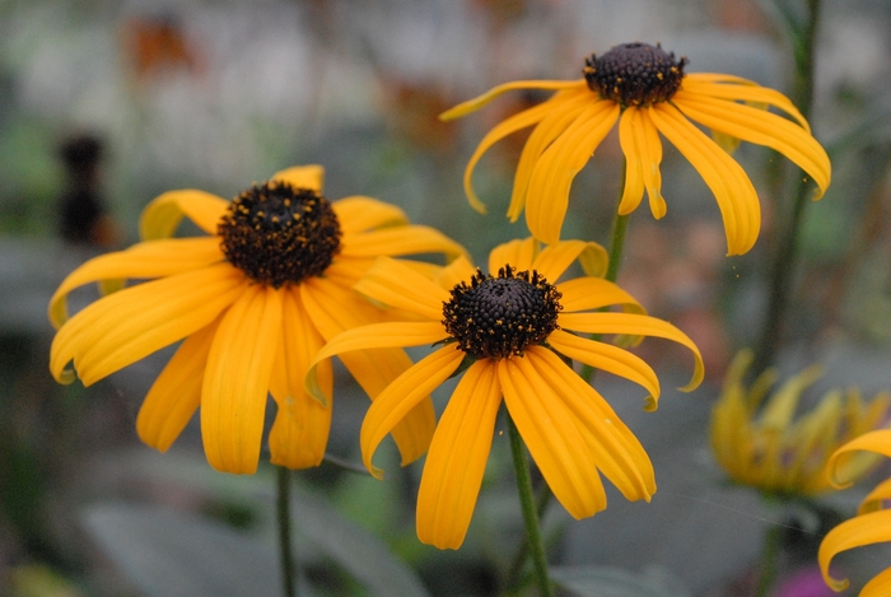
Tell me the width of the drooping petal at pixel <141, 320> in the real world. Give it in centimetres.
1.0cm
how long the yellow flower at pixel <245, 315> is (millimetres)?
64mm
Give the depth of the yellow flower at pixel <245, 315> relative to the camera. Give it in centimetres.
19.9cm
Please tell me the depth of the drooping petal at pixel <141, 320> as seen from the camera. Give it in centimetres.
19.4cm
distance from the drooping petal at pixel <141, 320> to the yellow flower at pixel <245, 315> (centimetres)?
1.5cm
